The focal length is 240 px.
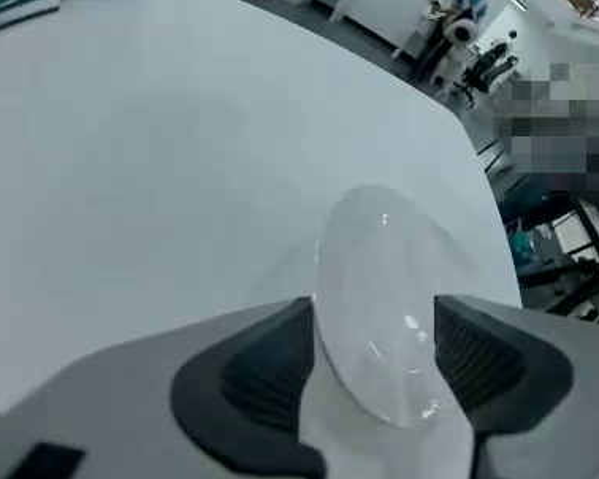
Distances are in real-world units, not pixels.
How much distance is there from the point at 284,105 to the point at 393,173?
0.15 metres

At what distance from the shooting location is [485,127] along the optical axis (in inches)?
103.26

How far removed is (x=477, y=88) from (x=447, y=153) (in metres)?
4.11

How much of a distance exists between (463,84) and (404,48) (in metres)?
1.27

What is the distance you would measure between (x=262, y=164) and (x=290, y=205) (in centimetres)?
4.7

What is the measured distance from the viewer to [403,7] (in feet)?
6.90

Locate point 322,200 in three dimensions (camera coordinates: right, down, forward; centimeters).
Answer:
(2.0, -3.4, 21.1)

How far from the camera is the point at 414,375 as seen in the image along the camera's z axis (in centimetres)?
17.3

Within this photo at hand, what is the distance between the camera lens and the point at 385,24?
240.9cm

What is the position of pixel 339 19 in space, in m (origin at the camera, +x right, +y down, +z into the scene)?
(0.374, -3.118, 2.523)

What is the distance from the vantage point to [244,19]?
1.052 ft

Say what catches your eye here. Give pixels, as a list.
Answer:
- top plate [377,297]

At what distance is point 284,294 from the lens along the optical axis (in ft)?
0.57

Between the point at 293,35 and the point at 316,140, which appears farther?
the point at 293,35

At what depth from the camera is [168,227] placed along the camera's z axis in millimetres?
166

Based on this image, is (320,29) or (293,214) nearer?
(293,214)

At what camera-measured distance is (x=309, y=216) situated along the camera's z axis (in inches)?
7.94

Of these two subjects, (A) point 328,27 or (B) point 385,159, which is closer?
(B) point 385,159
